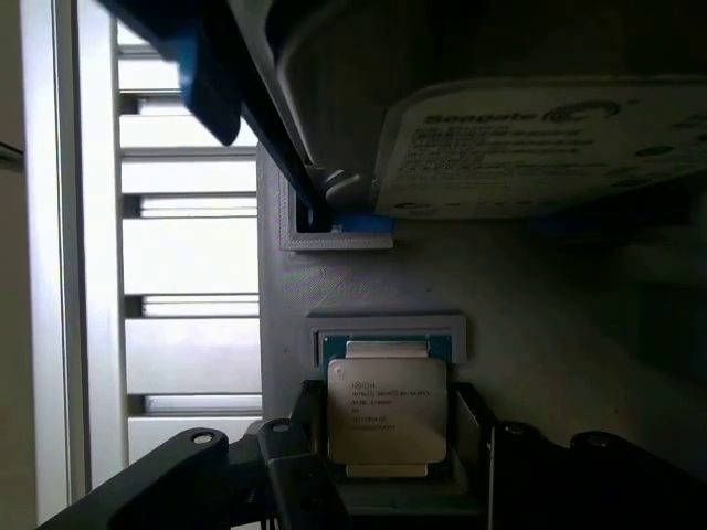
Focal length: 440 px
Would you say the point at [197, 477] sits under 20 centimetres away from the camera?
yes
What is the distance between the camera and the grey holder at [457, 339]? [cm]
15.0 centimetres
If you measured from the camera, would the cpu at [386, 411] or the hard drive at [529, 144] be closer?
the hard drive
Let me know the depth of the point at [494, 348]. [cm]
16.0 centimetres
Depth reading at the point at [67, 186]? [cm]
16.6 centimetres
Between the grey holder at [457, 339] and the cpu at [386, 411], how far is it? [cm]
3.5 centimetres
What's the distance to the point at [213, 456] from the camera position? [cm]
9.6 centimetres
